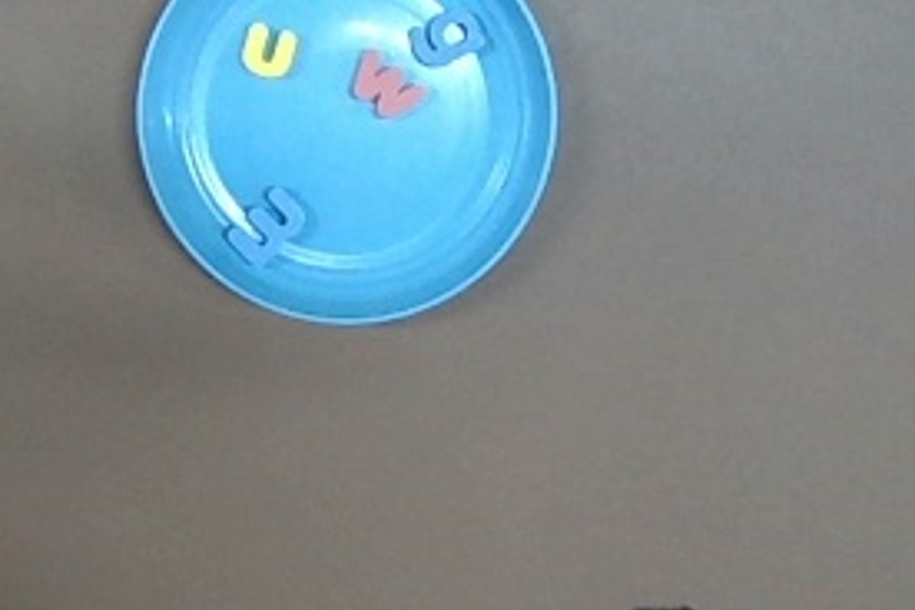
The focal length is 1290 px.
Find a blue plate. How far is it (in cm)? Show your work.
Location: (346, 94)
Opposite edges: (140, 116), (555, 116)
Size in pixels = 555 − 140 = 415 px
True size ≈ 19.6 cm
Distance from the camera = focal length × true size / size in pixels = 1290 × 19.6 / 415 = 60.9 cm
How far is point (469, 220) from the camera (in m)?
0.62
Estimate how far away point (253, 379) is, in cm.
64.1
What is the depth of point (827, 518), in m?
0.64
